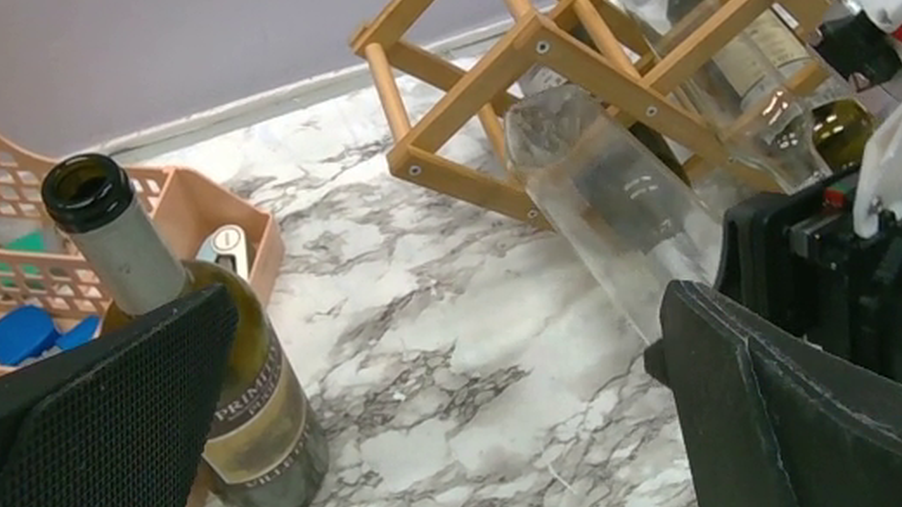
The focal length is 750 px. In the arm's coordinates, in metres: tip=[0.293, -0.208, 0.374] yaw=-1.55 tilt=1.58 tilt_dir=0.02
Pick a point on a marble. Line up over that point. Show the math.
Marble: pixel (509, 497)
Going straight down, the gripper lands: below the image
Offset right in the image ≈ 0.026 m
Offset up in the image ≈ 0.084 m
Image right, in the arm's axes = (cos(yaw), sin(yaw)) = (cos(-1.55), sin(-1.55)) = (0.021, -1.000)
Image up, in the arm's axes = (-sin(yaw), cos(yaw)) = (1.000, 0.021)
Move = offset right × image right + offset up × image up = 0.026 × (0.021, -1.000) + 0.084 × (1.000, 0.021) = (0.085, -0.024) m
New position = tip + move = (0.293, -0.208) + (0.085, -0.024) = (0.378, -0.232) m
Distance to move = √(0.085² + (-0.024)²) = 0.088 m
Lined up before moving (within 0.02 m)? 0.088 ≥ 0.02, so no
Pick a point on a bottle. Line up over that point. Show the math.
Bottle: pixel (264, 454)
Going straight down, the gripper lands: below the image
Offset right in the image ≈ -0.105 m
Offset up in the image ≈ 0.072 m
Image right, in the arm's axes = (cos(yaw), sin(yaw)) = (cos(-1.55), sin(-1.55)) = (0.021, -1.000)
Image up, in the arm's axes = (-sin(yaw), cos(yaw)) = (1.000, 0.021)
Move = offset right × image right + offset up × image up = -0.105 × (0.021, -1.000) + 0.072 × (1.000, 0.021) = (0.070, 0.107) m
New position = tip + move = (0.293, -0.208) + (0.070, 0.107) = (0.363, -0.101) m
Distance to move = √(0.070² + 0.107²) = 0.128 m
Lined up before moving (within 0.02 m)? 0.128 ≥ 0.02, so no
